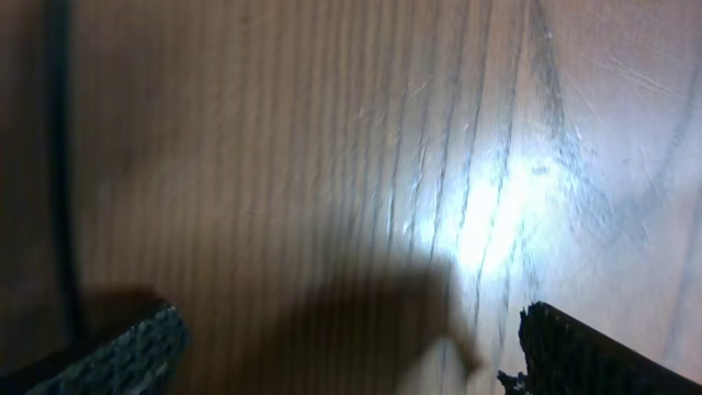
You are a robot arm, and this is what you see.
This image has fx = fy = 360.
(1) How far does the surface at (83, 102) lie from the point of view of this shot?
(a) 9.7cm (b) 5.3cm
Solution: (a)
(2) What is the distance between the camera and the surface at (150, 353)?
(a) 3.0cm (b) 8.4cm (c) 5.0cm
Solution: (b)
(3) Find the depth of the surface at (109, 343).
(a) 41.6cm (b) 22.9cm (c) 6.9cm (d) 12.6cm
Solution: (c)
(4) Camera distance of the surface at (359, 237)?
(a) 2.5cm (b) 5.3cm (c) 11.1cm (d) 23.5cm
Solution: (c)
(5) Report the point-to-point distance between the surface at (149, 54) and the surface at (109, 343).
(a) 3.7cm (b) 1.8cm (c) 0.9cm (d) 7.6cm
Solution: (d)
